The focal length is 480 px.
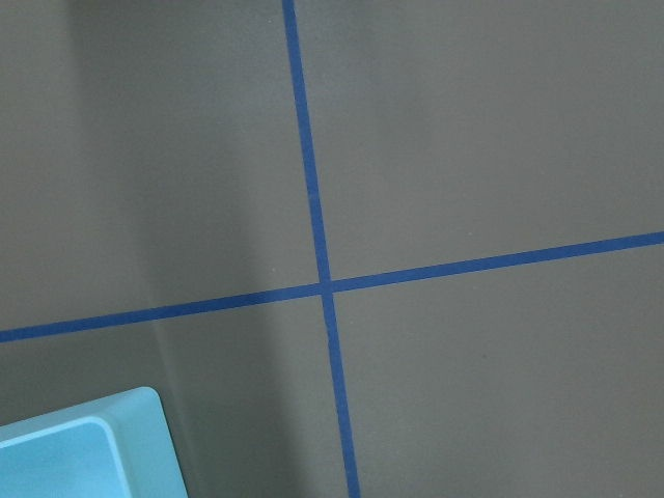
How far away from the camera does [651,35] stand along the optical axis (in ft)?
1.392

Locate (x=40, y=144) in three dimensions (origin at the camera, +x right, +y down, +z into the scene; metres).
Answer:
(-0.246, -0.087, 0.403)

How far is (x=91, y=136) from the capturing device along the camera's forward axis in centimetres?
40.5

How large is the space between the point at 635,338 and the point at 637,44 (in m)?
0.263

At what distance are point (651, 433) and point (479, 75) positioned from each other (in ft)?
1.169

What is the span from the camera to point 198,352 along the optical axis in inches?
16.15

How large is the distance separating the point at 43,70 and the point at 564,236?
472mm

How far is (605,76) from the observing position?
0.423 metres

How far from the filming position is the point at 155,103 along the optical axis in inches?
16.02

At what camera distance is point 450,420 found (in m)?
0.421

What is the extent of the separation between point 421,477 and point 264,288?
0.216 meters

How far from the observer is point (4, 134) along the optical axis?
15.79 inches

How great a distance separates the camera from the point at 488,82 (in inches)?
16.53

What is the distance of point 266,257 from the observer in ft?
1.354

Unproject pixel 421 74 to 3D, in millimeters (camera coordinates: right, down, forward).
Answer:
(78, -151, 418)

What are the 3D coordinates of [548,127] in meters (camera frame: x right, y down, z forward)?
(0.191, -0.106, 0.422)

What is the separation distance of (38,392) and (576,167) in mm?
504

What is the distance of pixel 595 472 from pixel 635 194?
9.92 inches
